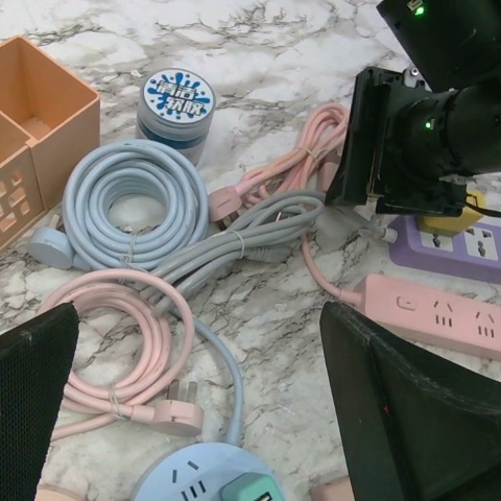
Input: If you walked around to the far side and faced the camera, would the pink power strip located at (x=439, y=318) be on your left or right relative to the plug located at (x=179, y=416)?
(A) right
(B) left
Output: (B)
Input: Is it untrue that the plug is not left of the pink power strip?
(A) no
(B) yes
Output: (B)
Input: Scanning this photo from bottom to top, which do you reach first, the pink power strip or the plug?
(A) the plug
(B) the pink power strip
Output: (A)
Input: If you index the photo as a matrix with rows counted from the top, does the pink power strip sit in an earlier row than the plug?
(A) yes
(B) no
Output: (A)
